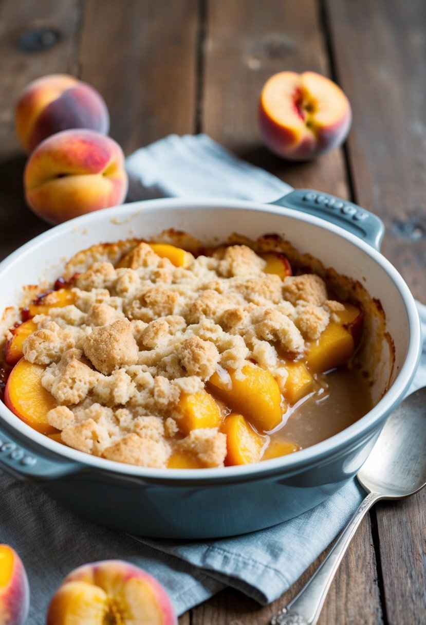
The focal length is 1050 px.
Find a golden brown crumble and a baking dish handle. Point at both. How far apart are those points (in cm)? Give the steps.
Golden brown crumble: pixel (165, 344), depth ≈ 58.0 cm
Baking dish handle: pixel (336, 214), depth ≈ 63.9 cm
Gap across the image ≈ 12.8 cm
Depth gap = 63.9 − 58.0 = 5.9 cm
Distance = √(gap across the image² + depth gap²) = √(12.8² + 5.9²) = 14.1 cm
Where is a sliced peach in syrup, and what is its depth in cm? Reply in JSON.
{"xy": [29, 396], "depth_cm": 56.1}
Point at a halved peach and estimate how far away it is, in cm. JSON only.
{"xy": [303, 114], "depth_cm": 78.0}
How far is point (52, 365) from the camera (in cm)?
57.7
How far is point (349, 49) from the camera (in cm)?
91.4
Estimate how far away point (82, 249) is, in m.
0.646
